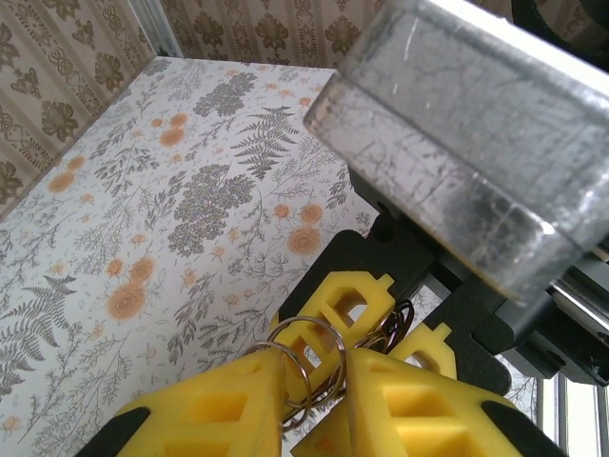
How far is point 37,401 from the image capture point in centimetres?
37.9

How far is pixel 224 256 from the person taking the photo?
450 mm

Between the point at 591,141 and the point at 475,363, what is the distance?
2.77 inches

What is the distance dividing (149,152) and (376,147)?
1.963 ft

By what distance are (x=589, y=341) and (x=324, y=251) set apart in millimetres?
83

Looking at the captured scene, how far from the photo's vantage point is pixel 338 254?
0.11 m

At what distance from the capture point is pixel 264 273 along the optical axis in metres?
0.43

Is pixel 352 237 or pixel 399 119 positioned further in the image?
pixel 352 237

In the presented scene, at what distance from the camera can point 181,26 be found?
76.0cm

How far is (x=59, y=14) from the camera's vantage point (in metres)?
0.60

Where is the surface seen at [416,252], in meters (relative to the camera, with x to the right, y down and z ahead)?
(0.031, 0.007, 0.105)

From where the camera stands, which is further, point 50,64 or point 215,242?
point 50,64

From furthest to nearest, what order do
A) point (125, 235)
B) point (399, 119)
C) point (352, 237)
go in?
1. point (125, 235)
2. point (352, 237)
3. point (399, 119)

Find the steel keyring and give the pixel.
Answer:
[304, 354]

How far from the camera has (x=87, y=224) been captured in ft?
1.68

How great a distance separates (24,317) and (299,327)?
47.6cm

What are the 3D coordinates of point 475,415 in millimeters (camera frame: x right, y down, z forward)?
(28, 31, 61)

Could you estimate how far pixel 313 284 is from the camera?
0.372 feet
